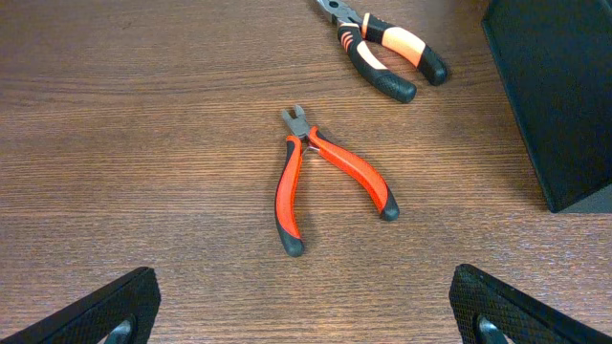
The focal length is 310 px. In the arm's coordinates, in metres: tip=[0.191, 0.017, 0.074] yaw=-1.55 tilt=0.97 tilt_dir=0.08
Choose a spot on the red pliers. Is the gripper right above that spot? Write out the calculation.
Red pliers: at (347, 161)
Where the gripper would land: (316, 310)
Offset right in the image ≈ 0.021 m
Offset up in the image ≈ 0.089 m
Image right, in the arm's axes = (cos(yaw), sin(yaw)) = (cos(-1.55), sin(-1.55)) = (0.021, -1.000)
Image up, in the arm's axes = (-sin(yaw), cos(yaw)) = (1.000, 0.021)
Move = offset right * image right + offset up * image up = 0.021 * (0.021, -1.000) + 0.089 * (1.000, 0.021) = (0.089, -0.019) m
New position = tip + move = (0.191, 0.017) + (0.089, -0.019) = (0.280, -0.002) m
Length of the move = sqrt(0.089^2 + (-0.019)^2) = 0.091 m
Lined up (within 0.02 m)? 0.091 >= 0.02, so no
